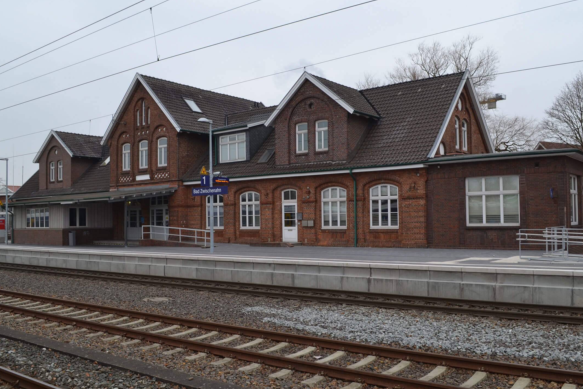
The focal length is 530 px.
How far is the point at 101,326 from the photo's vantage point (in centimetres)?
983

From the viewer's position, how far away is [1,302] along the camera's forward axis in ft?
44.5

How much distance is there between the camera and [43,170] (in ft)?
138

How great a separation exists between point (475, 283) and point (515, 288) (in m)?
0.91

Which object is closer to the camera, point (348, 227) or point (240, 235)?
point (348, 227)

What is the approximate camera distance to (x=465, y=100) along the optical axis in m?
26.9

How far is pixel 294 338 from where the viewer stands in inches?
341

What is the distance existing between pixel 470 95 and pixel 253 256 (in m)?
15.3

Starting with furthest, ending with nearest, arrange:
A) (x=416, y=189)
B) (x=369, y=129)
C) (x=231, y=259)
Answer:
(x=369, y=129) > (x=416, y=189) > (x=231, y=259)

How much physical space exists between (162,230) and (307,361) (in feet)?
85.1

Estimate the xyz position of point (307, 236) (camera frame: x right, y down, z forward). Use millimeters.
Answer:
(799, 2031, 25571)

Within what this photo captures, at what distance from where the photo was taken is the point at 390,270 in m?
13.7

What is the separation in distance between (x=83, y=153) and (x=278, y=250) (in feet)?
78.3

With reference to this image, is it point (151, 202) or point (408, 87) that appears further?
point (151, 202)

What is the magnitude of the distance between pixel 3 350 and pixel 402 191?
1717cm

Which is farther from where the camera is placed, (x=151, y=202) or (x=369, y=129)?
(x=151, y=202)

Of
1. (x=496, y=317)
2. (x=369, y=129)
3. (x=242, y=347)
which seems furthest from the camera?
(x=369, y=129)

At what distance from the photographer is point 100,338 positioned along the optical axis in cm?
930

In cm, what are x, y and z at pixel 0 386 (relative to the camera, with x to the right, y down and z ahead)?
(-382, 252, 687)

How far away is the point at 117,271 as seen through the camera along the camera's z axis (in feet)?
68.0

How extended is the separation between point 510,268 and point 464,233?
9160 millimetres

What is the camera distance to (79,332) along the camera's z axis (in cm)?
983

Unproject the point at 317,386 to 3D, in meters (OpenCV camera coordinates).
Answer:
(0.32, 2.39, 6.51)
